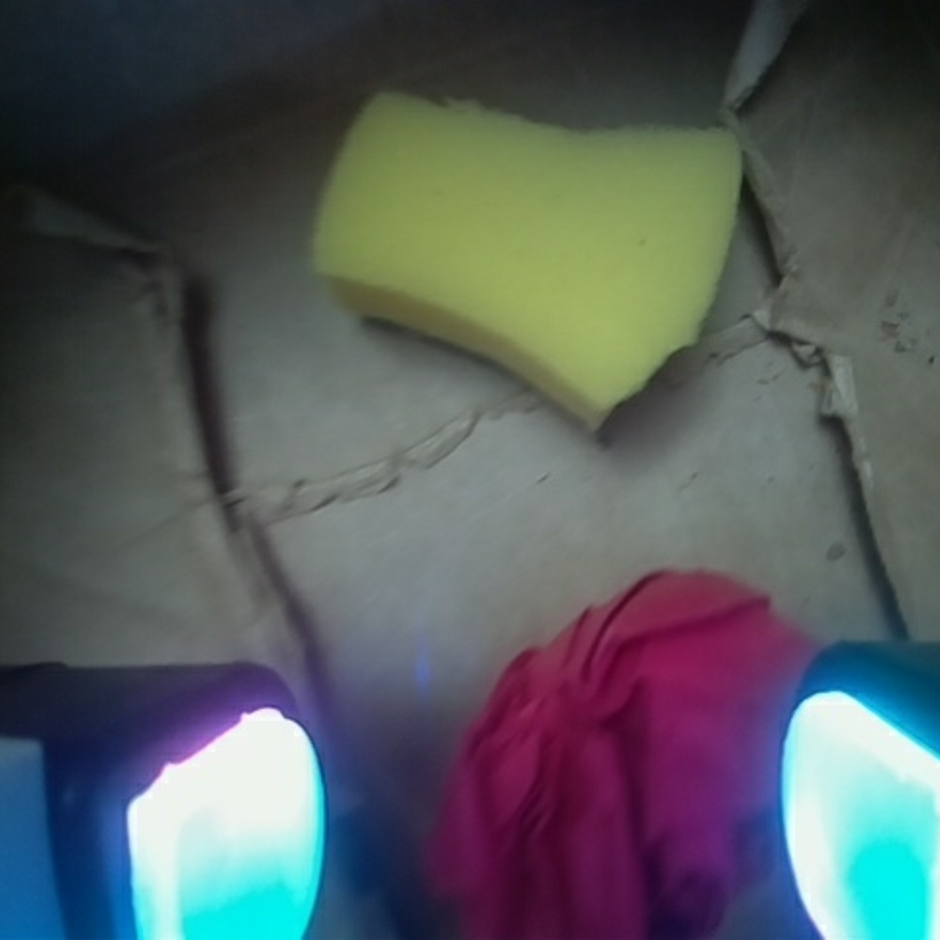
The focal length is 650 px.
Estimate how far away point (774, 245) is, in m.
0.111
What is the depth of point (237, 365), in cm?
10.6
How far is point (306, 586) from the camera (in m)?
0.104
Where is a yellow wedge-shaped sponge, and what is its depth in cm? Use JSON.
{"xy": [557, 253], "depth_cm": 8.5}
